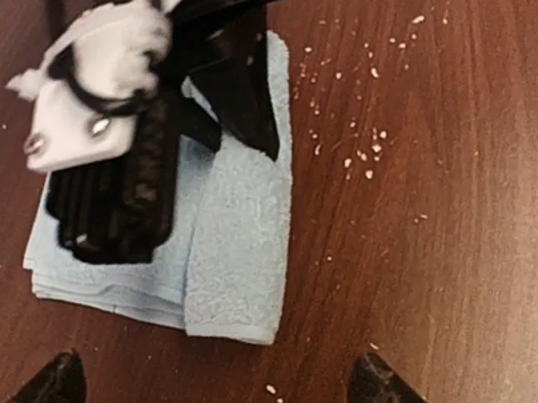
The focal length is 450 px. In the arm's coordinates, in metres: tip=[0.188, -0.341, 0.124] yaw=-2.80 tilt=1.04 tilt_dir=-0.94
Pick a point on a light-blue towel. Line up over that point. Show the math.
Light-blue towel: pixel (213, 281)
Where the gripper would land: (322, 382)
Gap right in the picture ≈ -0.032 m
Gap up in the picture ≈ 0.042 m
Picture right, in the arm's axes = (cos(yaw), sin(yaw)) = (cos(-2.80), sin(-2.80)) = (-0.942, -0.335)
Picture up, in the arm's axes = (-sin(yaw), cos(yaw)) = (0.335, -0.942)
Move = gap right * picture right + gap up * picture up = -0.032 * (-0.942, -0.335) + 0.042 * (0.335, -0.942) = (0.044, -0.029) m
New position = tip + move = (0.188, -0.341) + (0.044, -0.029) = (0.232, -0.370) m
Distance to move = sqrt(0.044^2 + (-0.029)^2) = 0.053 m
Already lined up (within 0.02 m)? 0.053 >= 0.02, so no
